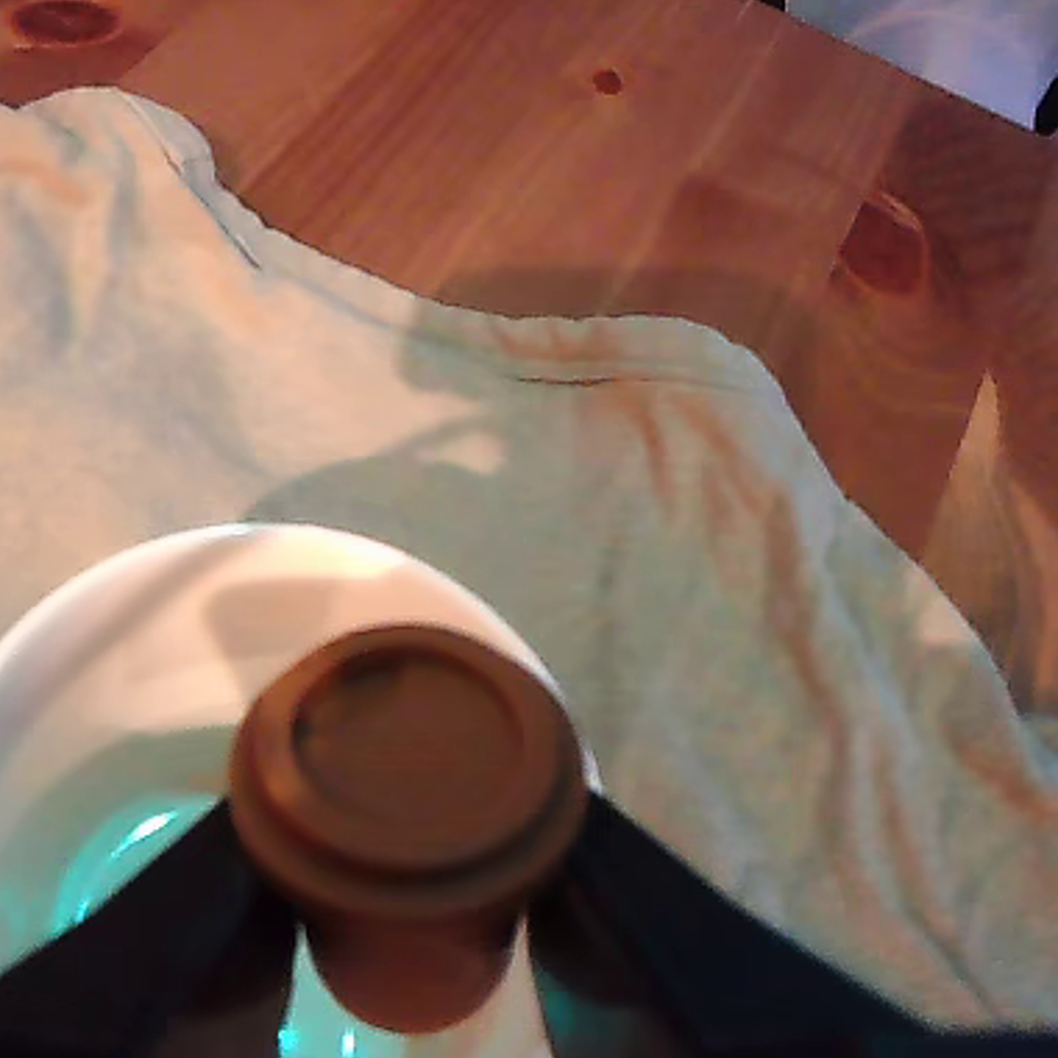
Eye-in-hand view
From the image, the width of the reddish-brown coffee capsule is estimated at twenty-six millimetres.
Along the camera's viewing axis, the cup is one hundred seventy-two millimetres out.
